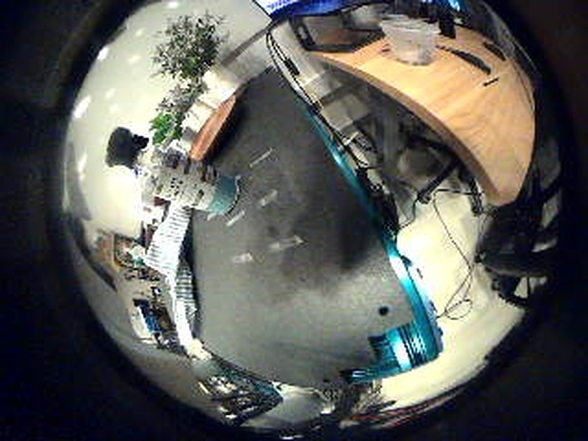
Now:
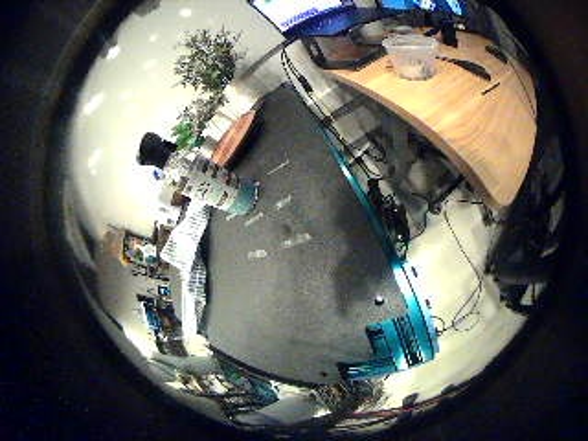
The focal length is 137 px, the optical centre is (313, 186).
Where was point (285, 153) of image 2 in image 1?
[269, 143]
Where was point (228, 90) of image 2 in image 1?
[208, 77]
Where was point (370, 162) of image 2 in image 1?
[358, 151]
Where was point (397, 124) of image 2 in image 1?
[390, 111]
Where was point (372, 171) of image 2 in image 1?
[360, 160]
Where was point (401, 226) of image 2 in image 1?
[389, 215]
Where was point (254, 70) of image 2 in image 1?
[237, 54]
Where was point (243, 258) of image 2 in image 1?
[228, 262]
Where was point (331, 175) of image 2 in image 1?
[321, 167]
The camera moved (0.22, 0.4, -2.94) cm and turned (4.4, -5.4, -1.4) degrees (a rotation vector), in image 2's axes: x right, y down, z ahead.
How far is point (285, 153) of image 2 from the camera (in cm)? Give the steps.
In image 1: (269, 143)
Lens distortion: small
Without the rotation = (269, 143) rotated by (-4.4, 5.4, 1.4) degrees = (284, 154)
Parallax in x = 284 - 285 = -1 px, too small to triangulate
Estimated depth ≈ 26.3 cm
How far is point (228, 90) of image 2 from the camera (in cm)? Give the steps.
In image 1: (208, 77)
Lens distortion: too large to triangulate
Estimated depth ≈ 36.6 cm
